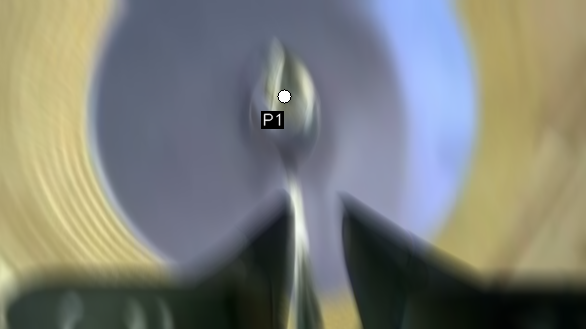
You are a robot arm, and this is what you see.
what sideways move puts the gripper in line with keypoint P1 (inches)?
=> I'd say 0.7 inches left.
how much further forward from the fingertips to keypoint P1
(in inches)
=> 3.5 inches or so.
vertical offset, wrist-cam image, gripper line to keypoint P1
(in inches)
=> Nudge it 1.3 inches up.
